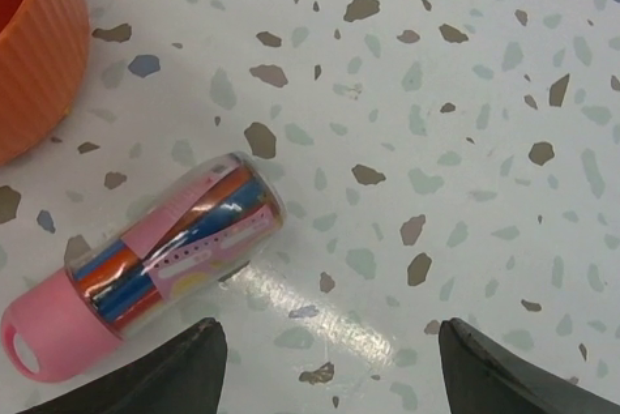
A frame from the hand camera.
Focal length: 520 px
(1) What is the depth value of the round orange organiser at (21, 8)?
Solution: around 16.5 centimetres
(2) How far laterally do the gripper fingers have to travel to be aligned with the round orange organiser?
Solution: 10.1 centimetres to the left
